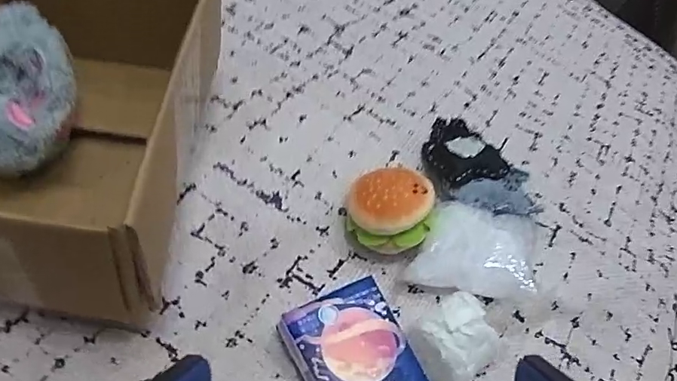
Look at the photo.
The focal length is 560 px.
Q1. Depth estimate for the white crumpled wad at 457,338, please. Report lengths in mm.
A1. around 270 mm

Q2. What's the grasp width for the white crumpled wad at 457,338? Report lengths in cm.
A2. around 4.0 cm

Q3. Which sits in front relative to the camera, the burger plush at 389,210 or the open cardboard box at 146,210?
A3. the open cardboard box

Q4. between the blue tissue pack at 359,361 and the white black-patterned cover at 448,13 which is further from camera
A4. the white black-patterned cover

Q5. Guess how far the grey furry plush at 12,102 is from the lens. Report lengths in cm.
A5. around 25.3 cm

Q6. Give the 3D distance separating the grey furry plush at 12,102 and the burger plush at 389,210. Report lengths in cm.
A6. around 21.8 cm

